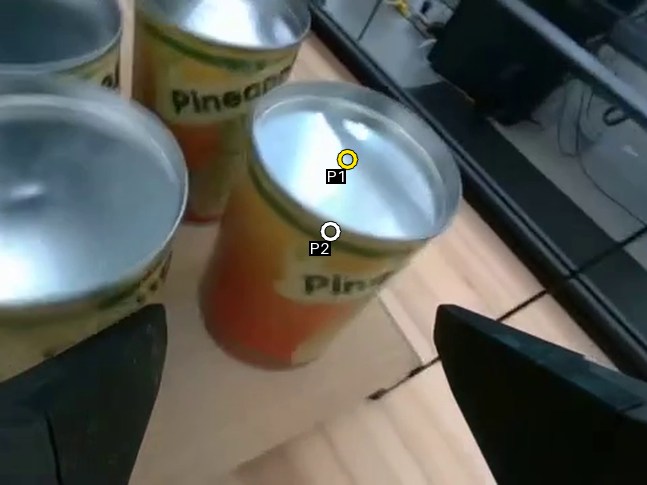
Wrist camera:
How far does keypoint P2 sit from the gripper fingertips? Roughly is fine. 1 in from the fingertips.
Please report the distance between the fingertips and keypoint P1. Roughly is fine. I estimate 2 in.
